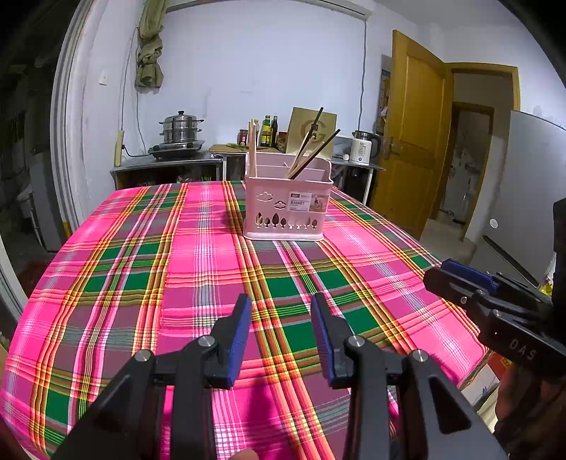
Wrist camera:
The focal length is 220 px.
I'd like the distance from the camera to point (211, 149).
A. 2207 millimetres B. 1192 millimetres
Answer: B
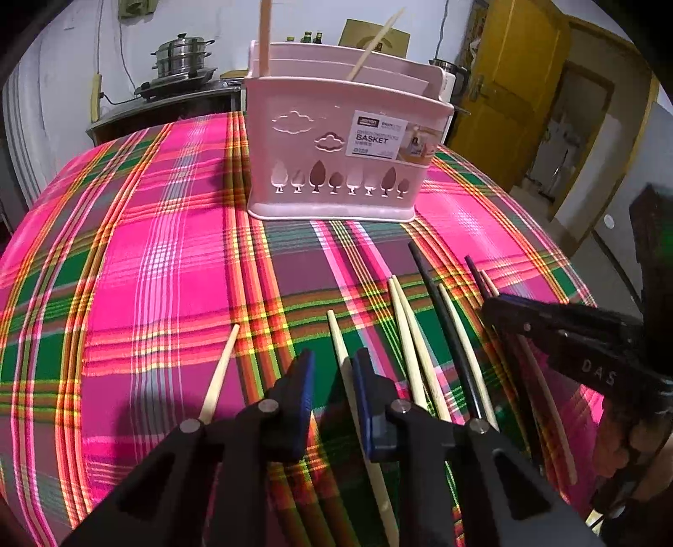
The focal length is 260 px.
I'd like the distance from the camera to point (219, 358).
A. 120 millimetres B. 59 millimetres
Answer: A
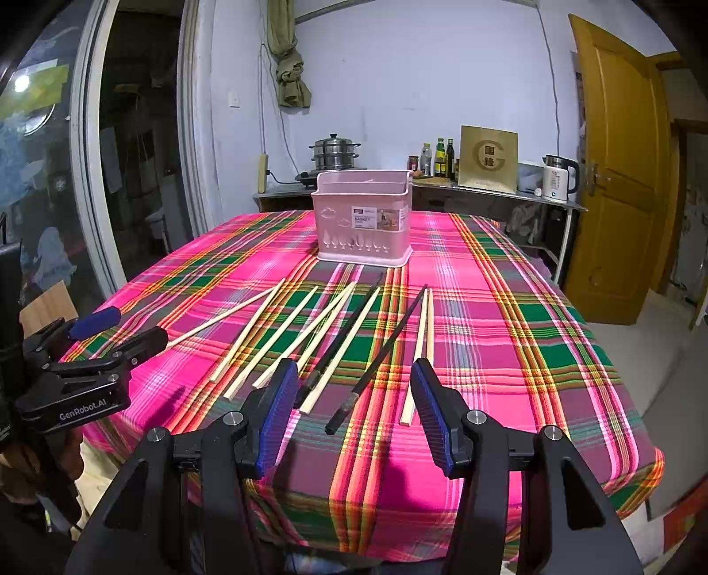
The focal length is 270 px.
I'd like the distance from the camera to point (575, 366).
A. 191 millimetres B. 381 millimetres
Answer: A
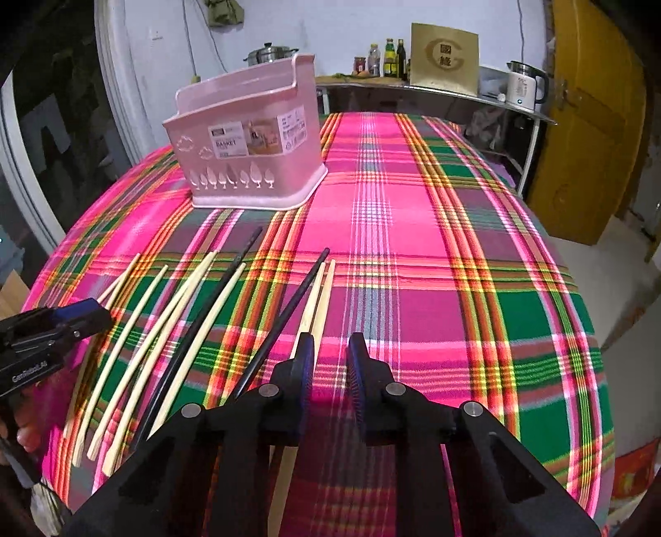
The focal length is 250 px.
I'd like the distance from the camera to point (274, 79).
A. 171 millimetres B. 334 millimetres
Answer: A
